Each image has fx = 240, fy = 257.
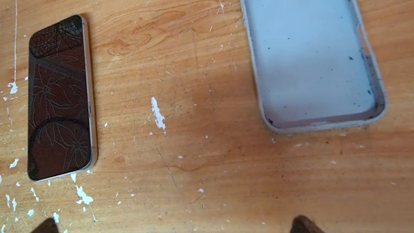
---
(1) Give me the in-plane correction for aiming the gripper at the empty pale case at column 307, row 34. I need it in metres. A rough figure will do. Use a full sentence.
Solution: Depth aside, aligning with the empty pale case at column 307, row 34 needs a move of 0.10 m right and 0.04 m up.
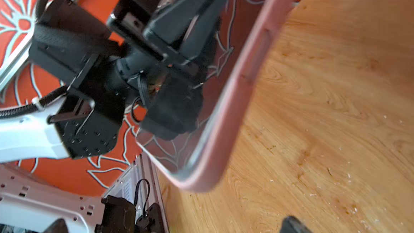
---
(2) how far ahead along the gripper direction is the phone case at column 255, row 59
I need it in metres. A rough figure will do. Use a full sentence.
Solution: Along the gripper's pointing direction, the phone case at column 255, row 59 lies ahead of the fingertips by 0.02 m.
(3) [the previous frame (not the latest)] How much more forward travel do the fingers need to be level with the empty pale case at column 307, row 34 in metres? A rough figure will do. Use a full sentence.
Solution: Looking down the gripper's axis, the fingertips are behind the empty pale case at column 307, row 34 by 0.12 m.
